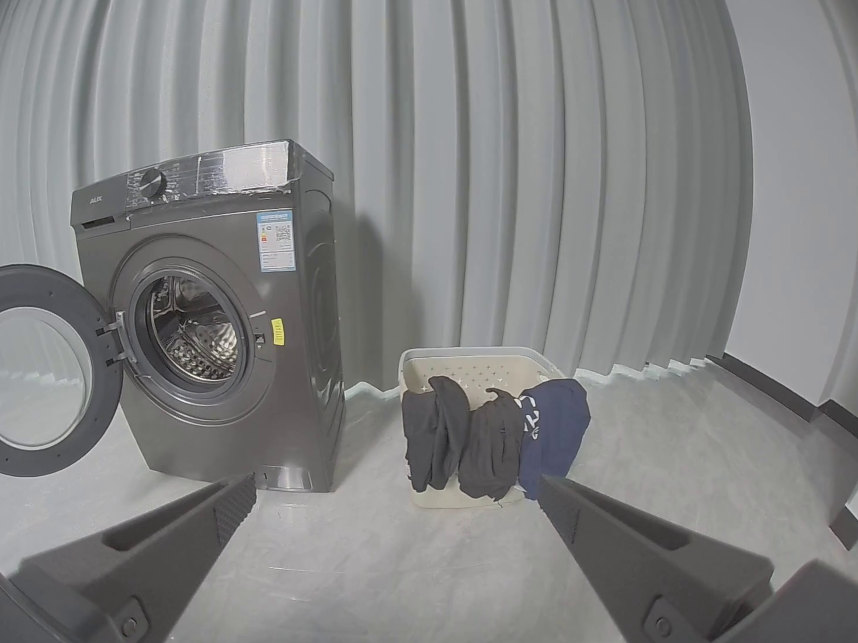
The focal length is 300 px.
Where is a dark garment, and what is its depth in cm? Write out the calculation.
Location: (437, 415)
Endpoints: (405, 436), (467, 429)
Span in the image = sqrt((467 - 405)**2 + (436 - 429)**2) = 62 px
Physical span ~ 12.0 cm
Depth = focal length * physical span / span in the image = 300 * 12.0 / 62 = 58.1 cm
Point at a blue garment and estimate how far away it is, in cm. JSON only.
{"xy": [554, 408], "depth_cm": 56.4}
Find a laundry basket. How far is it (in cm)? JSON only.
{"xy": [515, 371], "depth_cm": 82.8}
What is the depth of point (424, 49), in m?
0.854
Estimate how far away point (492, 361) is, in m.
0.828
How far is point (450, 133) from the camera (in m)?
0.924
